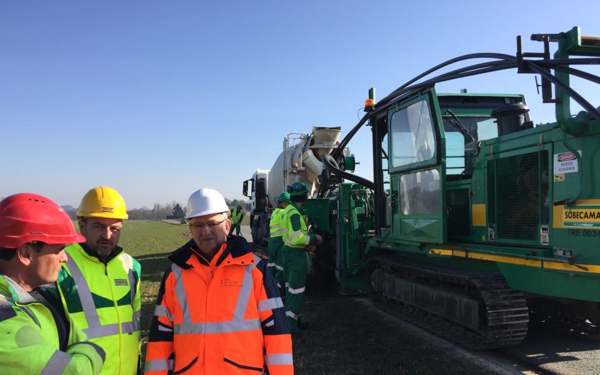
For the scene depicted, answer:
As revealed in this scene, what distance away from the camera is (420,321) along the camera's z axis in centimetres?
549

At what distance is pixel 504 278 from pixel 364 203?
3495 millimetres

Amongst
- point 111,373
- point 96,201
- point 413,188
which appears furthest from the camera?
point 413,188

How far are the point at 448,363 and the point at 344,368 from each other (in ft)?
3.86

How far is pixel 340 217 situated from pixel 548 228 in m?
3.86

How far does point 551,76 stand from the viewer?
141 inches

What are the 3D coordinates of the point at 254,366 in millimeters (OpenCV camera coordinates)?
(-238, 939, 2213)

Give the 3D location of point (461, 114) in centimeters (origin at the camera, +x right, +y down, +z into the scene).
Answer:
(232, -105, 605)

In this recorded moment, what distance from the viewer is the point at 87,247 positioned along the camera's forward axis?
258 centimetres

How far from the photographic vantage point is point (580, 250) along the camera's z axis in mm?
3619

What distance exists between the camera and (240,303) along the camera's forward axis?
7.45 ft

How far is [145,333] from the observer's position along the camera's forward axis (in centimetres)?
635

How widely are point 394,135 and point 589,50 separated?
247 cm

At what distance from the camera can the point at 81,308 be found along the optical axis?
237cm

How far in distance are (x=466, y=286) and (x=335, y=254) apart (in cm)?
379

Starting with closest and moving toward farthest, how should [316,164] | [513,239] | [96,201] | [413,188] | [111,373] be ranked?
[111,373]
[96,201]
[513,239]
[413,188]
[316,164]

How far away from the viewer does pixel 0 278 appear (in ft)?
5.03

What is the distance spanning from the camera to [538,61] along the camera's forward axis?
377cm

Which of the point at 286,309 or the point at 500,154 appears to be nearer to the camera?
the point at 500,154

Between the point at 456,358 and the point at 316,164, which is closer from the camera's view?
the point at 456,358

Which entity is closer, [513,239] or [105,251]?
[105,251]

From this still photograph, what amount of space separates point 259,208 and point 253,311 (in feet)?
49.3

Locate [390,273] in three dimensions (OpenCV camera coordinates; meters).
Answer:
(1.31, 1.23, 6.07)
